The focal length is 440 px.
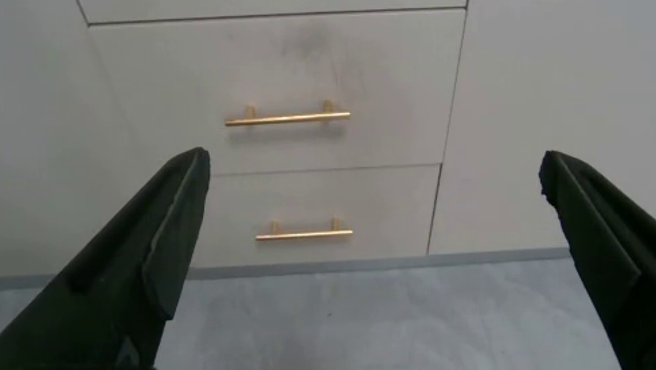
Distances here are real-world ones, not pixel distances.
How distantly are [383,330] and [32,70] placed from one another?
622mm

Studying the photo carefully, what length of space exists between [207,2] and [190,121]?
0.162 metres

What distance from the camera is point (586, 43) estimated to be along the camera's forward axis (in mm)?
493

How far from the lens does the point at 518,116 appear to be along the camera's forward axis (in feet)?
1.858

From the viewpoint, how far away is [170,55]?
1.616 feet

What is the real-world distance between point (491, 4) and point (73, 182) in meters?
0.587

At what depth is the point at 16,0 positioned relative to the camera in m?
0.432

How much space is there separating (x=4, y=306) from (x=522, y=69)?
0.947 metres

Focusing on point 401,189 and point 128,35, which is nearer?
point 128,35

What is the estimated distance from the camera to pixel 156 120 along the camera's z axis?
553mm

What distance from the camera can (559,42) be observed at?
492mm

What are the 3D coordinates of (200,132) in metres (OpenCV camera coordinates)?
(-0.164, -0.068, 0.575)

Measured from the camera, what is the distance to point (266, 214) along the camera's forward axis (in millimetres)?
708

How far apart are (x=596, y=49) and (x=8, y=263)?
0.953 m

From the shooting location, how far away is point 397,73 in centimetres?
51.7

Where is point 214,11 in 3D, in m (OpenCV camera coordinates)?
(-0.119, -0.182, 0.460)

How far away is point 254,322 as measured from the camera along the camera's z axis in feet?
2.502

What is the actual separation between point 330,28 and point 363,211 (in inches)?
12.57

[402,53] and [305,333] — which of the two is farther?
[305,333]

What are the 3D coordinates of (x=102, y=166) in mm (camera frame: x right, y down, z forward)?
(-301, -26, 599)

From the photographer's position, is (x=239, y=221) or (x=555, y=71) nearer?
(x=555, y=71)
